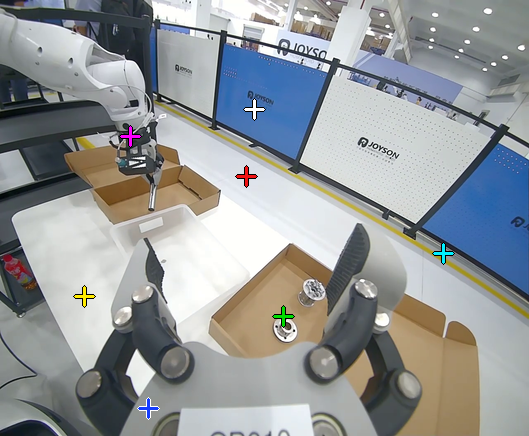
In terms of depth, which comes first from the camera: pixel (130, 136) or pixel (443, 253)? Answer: pixel (130, 136)
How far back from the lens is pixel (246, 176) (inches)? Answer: 80.1 inches
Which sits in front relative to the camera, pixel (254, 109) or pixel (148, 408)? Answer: pixel (148, 408)
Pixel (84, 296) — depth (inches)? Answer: 16.4 inches
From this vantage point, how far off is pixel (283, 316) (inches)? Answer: 18.9 inches
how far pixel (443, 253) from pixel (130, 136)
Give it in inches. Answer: 95.5 inches
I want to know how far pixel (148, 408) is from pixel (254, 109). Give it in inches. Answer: 102.2 inches
